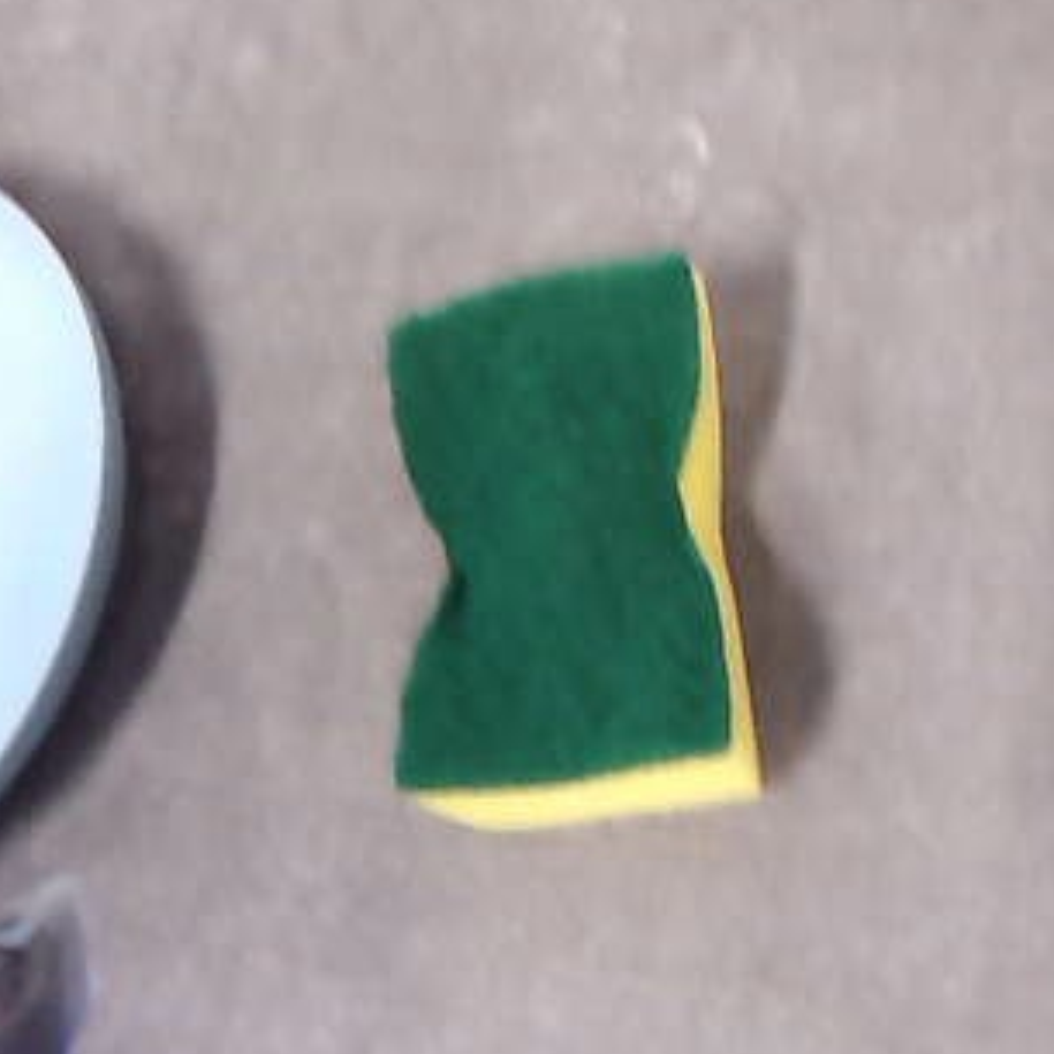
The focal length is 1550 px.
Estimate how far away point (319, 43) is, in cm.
39.0
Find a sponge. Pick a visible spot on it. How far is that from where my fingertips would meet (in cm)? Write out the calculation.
Where the fingertips would meet: at (610, 935), depth ≈ 13.4 cm
Sponge: at (578, 692), depth ≈ 27.8 cm
Forward = object depth − fingertip depth = 27.8 − 13.4 = 14.4 cm
Right of the fingertips ≈ -0.6 cm
Down from the fingertips ≈ -1.6 cm
Total distance = √(forward² + right² + down²) = √(14.4² + (-0.6)² + (-1.6)²) = 14.5 cm
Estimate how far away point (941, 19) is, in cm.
32.4
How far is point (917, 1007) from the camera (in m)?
0.28
